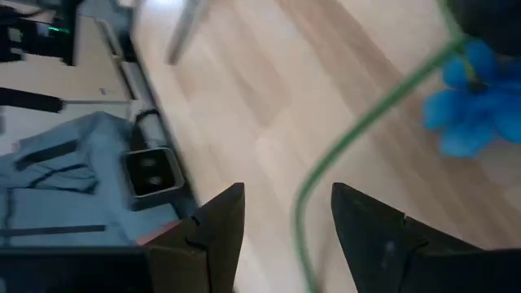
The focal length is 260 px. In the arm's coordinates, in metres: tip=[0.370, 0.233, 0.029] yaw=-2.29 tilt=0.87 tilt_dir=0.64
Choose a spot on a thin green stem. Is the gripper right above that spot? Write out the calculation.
Thin green stem: at (320, 168)
Going straight down, the gripper lands at: (331, 176)
Offset right in the picture: about -0.007 m
Offset up in the picture: about 0.003 m
Picture right, in the arm's axes = (cos(yaw), sin(yaw)) = (cos(-2.29), sin(-2.29)) = (-0.659, -0.752)
Picture up, in the arm's axes = (-sin(yaw), cos(yaw)) = (0.752, -0.659)
Move = offset right * picture right + offset up * picture up = -0.007 * (-0.659, -0.752) + 0.003 * (0.752, -0.659) = (0.007, 0.003) m
Target = tip + move = (0.370, 0.233) + (0.007, 0.003) = (0.377, 0.236) m
Length of the move = sqrt(0.007^2 + 0.003^2) = 0.008 m
Lined up (within 0.02 m)? 0.008 < 0.02, so yes
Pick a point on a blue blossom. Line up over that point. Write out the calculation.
Blue blossom: at (471, 106)
Going straight down, the gripper lands at: (331, 176)
Offset right in the picture: about 0.052 m
Offset up in the picture: about 0.036 m
Picture right, in the arm's axes = (cos(yaw), sin(yaw)) = (cos(-2.29), sin(-2.29)) = (-0.659, -0.752)
Picture up, in the arm's axes = (-sin(yaw), cos(yaw)) = (0.752, -0.659)
Move = offset right * picture right + offset up * picture up = 0.052 * (-0.659, -0.752) + 0.036 * (0.752, -0.659) = (-0.007, -0.063) m
Target = tip + move = (0.370, 0.233) + (-0.007, -0.063) = (0.363, 0.170) m
Length of the move = sqrt((-0.007)^2 + (-0.063)^2) = 0.063 m
Lined up before moving (within 0.02 m)? 0.063 >= 0.02, so no
